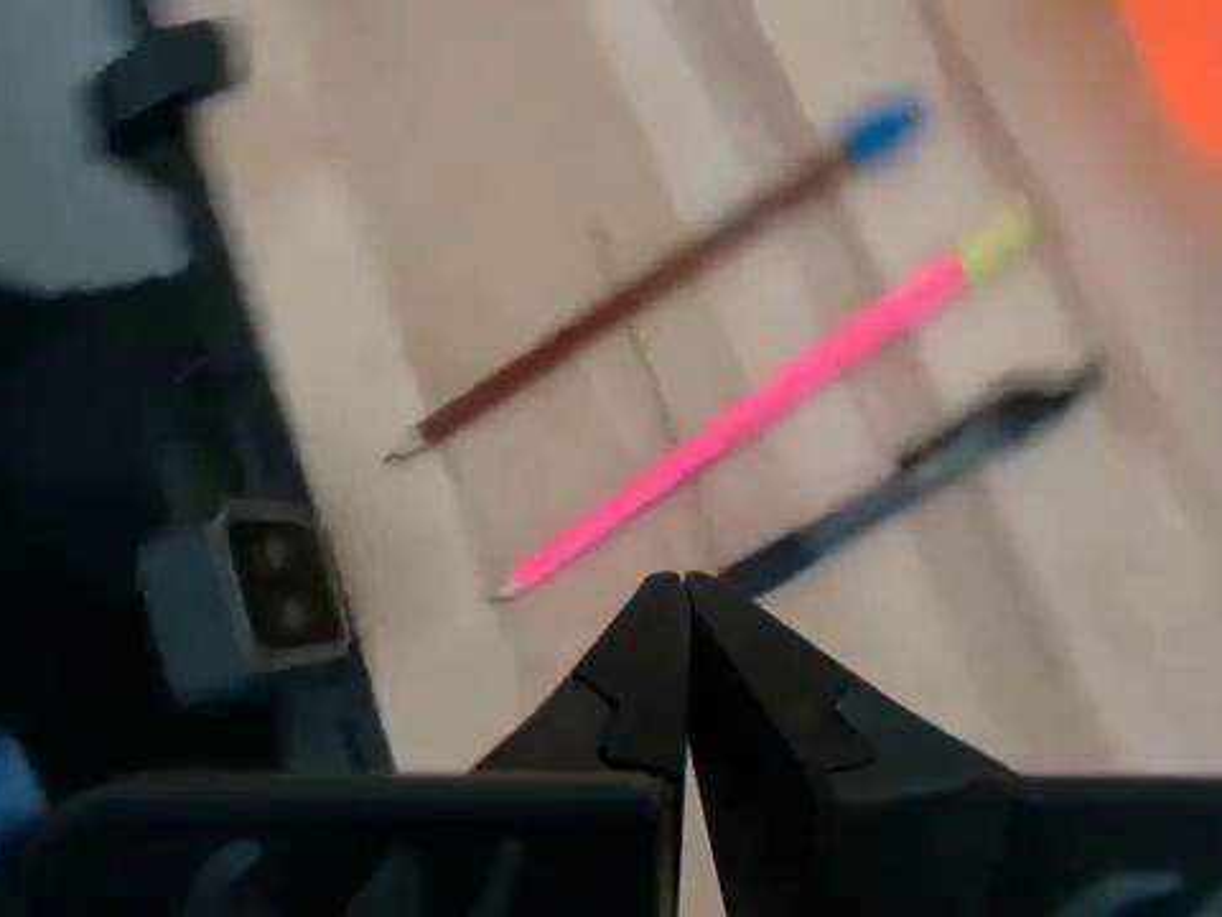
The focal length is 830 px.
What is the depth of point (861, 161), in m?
0.233
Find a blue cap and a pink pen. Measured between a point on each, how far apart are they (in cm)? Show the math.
Blue cap: at (892, 118), depth ≈ 23.0 cm
Pink pen: at (994, 243), depth ≈ 22.2 cm
Gap across the image ≈ 4.5 cm
Depth gap = 23.0 - 22.2 = 0.8 cm
Total distance = sqrt(gap across the image^2 + depth gap^2) = sqrt(4.5^2 + 0.8^2) = 4.6 cm
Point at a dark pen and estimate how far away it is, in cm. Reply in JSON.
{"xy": [1029, 406], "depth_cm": 21.4}
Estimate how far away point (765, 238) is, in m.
0.235
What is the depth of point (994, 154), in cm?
22.7
